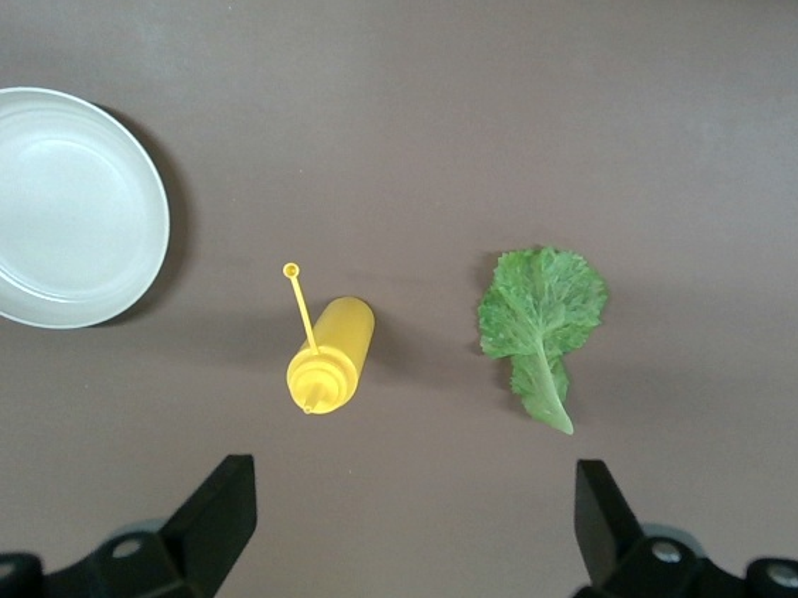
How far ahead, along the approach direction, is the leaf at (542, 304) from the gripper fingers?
13.0 inches
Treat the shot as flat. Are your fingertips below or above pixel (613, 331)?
below
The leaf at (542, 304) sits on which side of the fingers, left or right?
right
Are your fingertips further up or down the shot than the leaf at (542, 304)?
down
